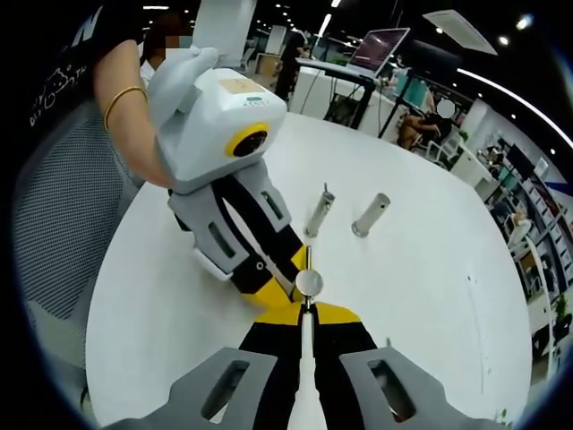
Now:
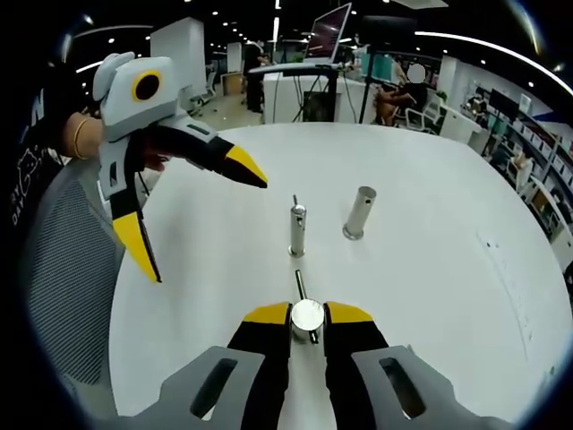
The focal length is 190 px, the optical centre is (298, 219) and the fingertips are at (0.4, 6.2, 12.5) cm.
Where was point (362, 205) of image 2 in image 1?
[376, 208]
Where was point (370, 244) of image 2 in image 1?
[371, 245]
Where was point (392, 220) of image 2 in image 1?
[394, 231]
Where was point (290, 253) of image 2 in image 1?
[304, 232]
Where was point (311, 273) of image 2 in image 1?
[317, 254]
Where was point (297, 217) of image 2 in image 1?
[326, 201]
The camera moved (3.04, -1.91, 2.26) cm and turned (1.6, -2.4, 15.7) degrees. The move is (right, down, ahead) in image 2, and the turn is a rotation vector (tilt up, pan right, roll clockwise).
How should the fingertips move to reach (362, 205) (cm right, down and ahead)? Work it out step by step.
In image 1: (376, 208)
Lens distortion: too large to triangulate
Estimated depth: about 18.6 cm
Right of the camera: about 6.5 cm
Down from the camera: about -1.4 cm
From the fingertips = (right, down, depth) - fingertips = (6.5, -1.4, 18.6) - (0.4, 6.2, 12.5) = (6.1, -7.6, 6.1) cm
Between the fingers? no
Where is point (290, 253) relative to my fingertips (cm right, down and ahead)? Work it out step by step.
In image 1: (304, 232)
Lens distortion: small
Corrected for the turn = (304, 232) rotated by (-1.6, 2.4, -15.7) degrees = (316, 234)
Parallax in x = 316 - 290 = 26 px
Pixels from centre = 316 - 298 = 18 px
Depth = (focal length * move right - pixels from centre * move ahead) / parallax = (190 * 3.04 - 18 * 2.26) / 26 = (577.6 - 40.68) / 26 = 536.92 / 26 = 20.7 cm
Right of the camera = (x - centre x) * depth / focal length = (290 - 298) * 20.7 / 190 = -0.9 cm
Down from the camera = (y - centre y) * depth / focal length = (253 - 219) * 20.7 / 190 = 3.7 cm
From the fingertips = (right, down, depth) - fingertips = (-0.9, 3.7, 20.7) - (0.4, 6.2, 12.5) = (-1.3, -2.5, 8.2) cm
Between the fingers? no
